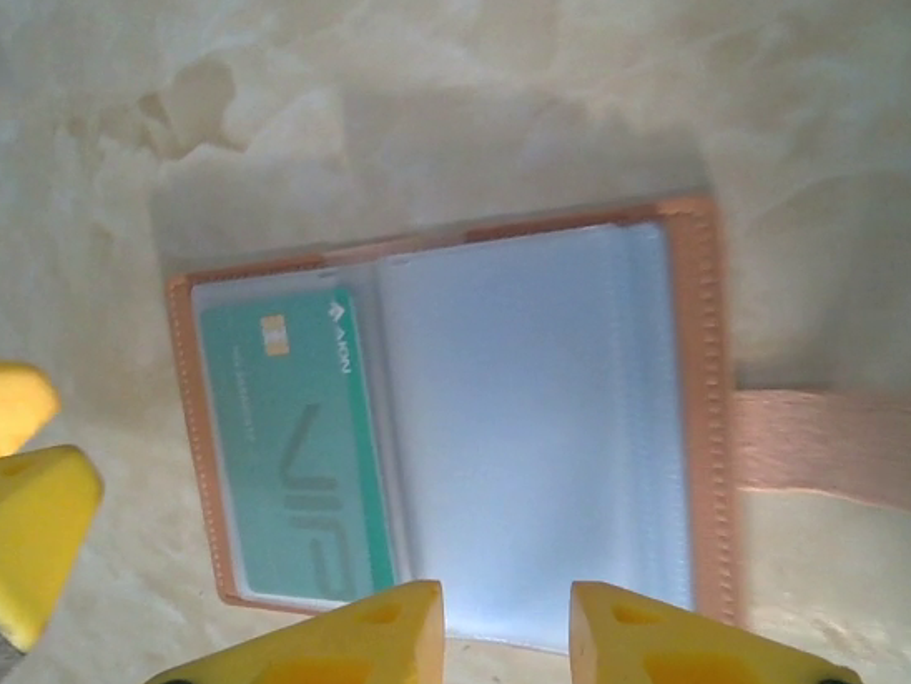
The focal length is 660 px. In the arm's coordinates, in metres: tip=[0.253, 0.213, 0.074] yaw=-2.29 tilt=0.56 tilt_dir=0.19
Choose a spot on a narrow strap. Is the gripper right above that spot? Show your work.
Narrow strap: at (870, 451)
Where the gripper would land: (625, 492)
Error right in the picture ≈ 0.048 m
Error up in the picture ≈ 0.015 m
Picture right, in the arm's axes = (cos(yaw), sin(yaw)) = (cos(-2.29), sin(-2.29)) = (-0.659, -0.752)
Picture up, in the arm's axes = (-sin(yaw), cos(yaw)) = (0.752, -0.659)
Move = error right × picture right + error up × picture up = 0.048 × (-0.659, -0.752) + 0.015 × (0.752, -0.659) = (-0.020, -0.046) m
New position = tip + move = (0.253, 0.213) + (-0.020, -0.046) = (0.233, 0.167) m
Length of the move = √((-0.020)² + (-0.046)²) = 0.050 m
Lined up (within 0.02 m)? 0.050 ≥ 0.02, so no
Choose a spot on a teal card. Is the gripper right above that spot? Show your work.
Teal card: at (298, 441)
Where the gripper would land: (625, 492)
Error right in the picture ≈ -0.090 m
Error up in the picture ≈ 0.005 m
Picture right, in the arm's axes = (cos(yaw), sin(yaw)) = (cos(-2.29), sin(-2.29)) = (-0.659, -0.752)
Picture up, in the arm's axes = (-sin(yaw), cos(yaw)) = (0.752, -0.659)
Move = error right × picture right + error up × picture up = -0.090 × (-0.659, -0.752) + 0.005 × (0.752, -0.659) = (0.063, 0.064) m
New position = tip + move = (0.253, 0.213) + (0.063, 0.064) = (0.316, 0.277) m
Length of the move = √(0.063² + 0.064²) = 0.090 m
Lined up (within 0.02 m)? 0.090 ≥ 0.02, so no
